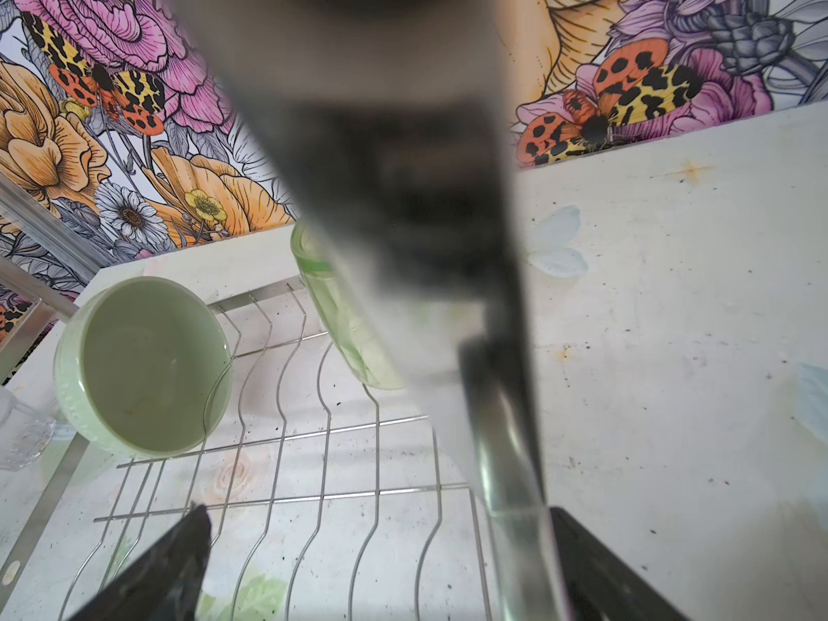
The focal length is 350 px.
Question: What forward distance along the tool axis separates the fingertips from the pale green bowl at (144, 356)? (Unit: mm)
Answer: 150 mm

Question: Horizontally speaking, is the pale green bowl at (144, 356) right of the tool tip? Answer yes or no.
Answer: no

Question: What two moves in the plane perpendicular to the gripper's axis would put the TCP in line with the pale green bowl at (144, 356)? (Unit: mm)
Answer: 159 mm left / 39 mm down

